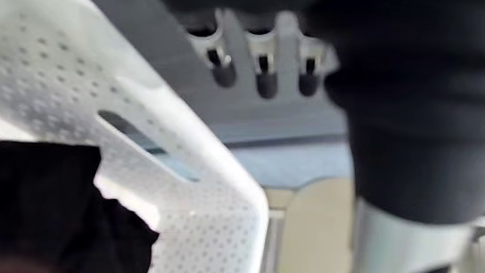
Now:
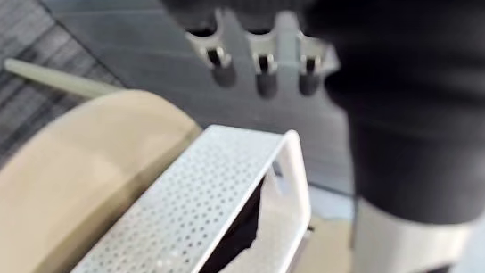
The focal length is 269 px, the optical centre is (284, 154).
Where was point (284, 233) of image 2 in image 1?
[233, 250]
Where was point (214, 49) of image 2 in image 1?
on the gripper
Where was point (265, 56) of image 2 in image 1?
on the gripper
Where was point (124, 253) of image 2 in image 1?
out of view
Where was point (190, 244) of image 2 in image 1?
out of view
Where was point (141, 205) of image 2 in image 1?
out of view
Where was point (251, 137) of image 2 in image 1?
out of view
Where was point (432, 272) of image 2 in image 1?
on the gripper
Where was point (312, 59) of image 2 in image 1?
on the gripper
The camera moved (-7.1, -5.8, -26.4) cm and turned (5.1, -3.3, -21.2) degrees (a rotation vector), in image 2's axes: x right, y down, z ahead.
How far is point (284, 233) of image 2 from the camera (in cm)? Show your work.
Same point in image 1: (233, 250)
Lens distortion: small
Corrected for the turn = (233, 250) rotated by (-5.1, 3.3, 21.2) degrees = (211, 253)
Parallax in x = 211 - 284 = -73 px
Pixels from centre = 211 - 284 = -73 px
Depth = (focal length * move right - pixels from centre * move ahead) / parallax = (269 * (-7.1) - (-73) * (-26.4)) / (-73) = (-1909.9 - 1927.2) / (-73) = -3837.1 / (-73) = 52.6 cm
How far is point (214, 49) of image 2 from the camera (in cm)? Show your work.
Same point in image 1: it moves with the camera, so can't triangulate
Depth ~ 14.2 cm
